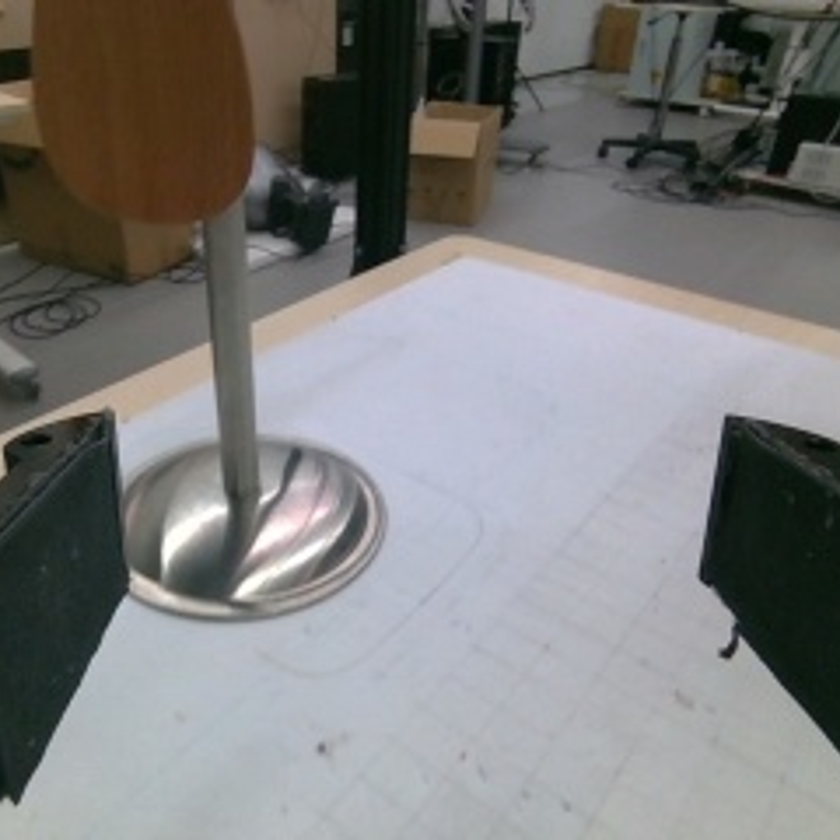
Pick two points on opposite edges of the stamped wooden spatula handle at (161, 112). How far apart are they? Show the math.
Real span ≈ 6.4 cm
Edge pixels: (40, 112), (250, 112)
Apparent span = 250 - 40 = 210 px
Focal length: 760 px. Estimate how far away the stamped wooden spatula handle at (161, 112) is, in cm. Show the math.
Depth = focal length * real span / apparent span = 760 * 6.4 / 210 = 23.2 cm
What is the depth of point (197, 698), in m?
0.303
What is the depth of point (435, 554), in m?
0.376
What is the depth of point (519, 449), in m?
0.456
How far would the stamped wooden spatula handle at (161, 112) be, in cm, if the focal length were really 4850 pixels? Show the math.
Depth = focal length * real span / apparent span = 4850 * 6.4 / 210 = 147.8 cm
